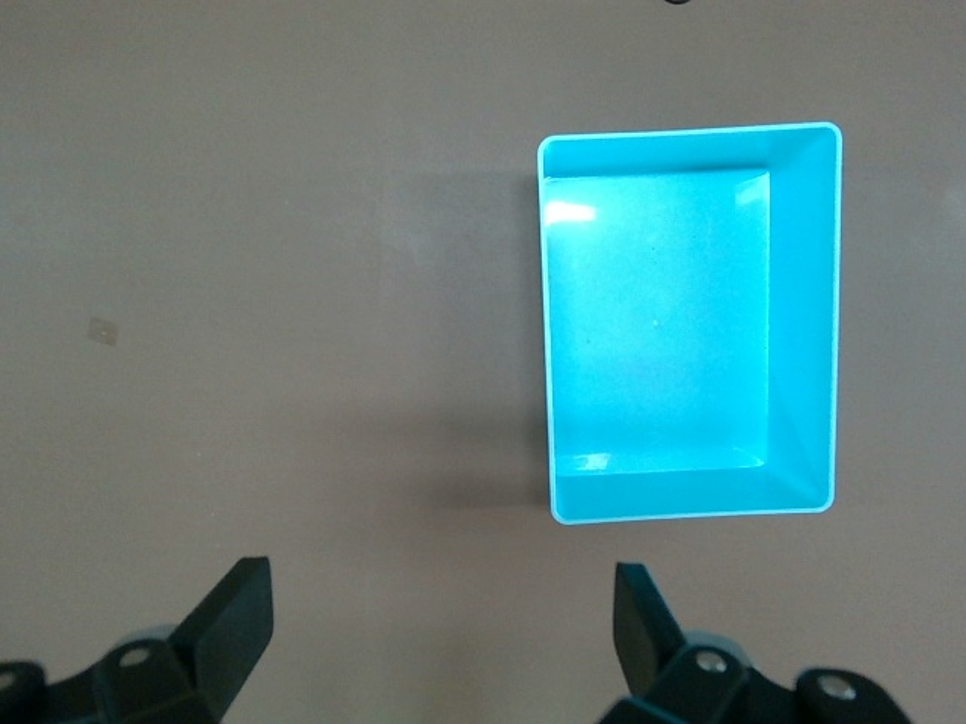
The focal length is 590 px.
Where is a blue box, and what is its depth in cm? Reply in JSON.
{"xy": [799, 302], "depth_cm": 52.3}
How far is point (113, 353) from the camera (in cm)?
58.5
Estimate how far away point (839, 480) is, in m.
0.591
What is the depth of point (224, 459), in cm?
59.6
